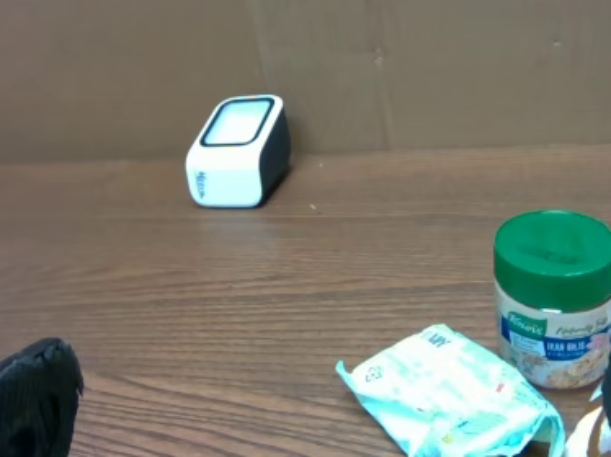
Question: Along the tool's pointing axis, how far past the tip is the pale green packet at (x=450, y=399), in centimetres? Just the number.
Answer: 13.3

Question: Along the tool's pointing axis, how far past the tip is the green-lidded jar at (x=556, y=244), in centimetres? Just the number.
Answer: 17.7

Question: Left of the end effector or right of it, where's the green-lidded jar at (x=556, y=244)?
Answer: right

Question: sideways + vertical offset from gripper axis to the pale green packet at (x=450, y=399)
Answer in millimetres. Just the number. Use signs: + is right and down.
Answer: 50, 153

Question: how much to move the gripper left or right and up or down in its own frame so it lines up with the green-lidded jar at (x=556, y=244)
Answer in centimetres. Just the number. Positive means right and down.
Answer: 11.0, 8.4

